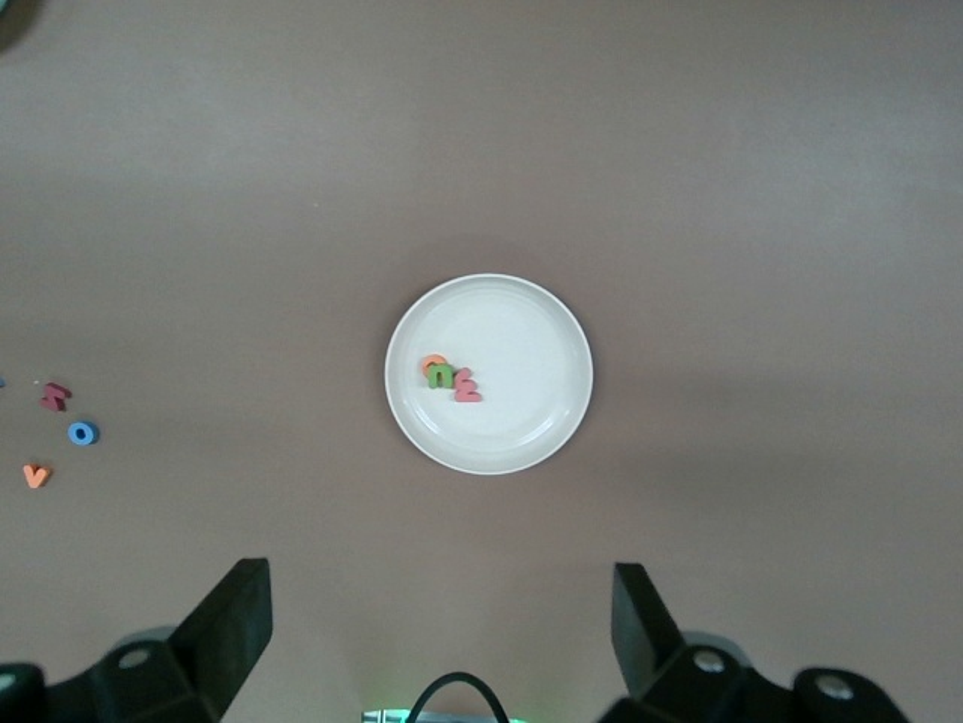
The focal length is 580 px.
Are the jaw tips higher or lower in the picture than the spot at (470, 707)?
Higher.

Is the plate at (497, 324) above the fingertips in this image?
Yes.

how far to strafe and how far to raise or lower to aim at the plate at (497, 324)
2.6 centimetres right / 5.1 centimetres up.

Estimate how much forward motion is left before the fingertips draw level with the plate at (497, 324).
41.1 centimetres.

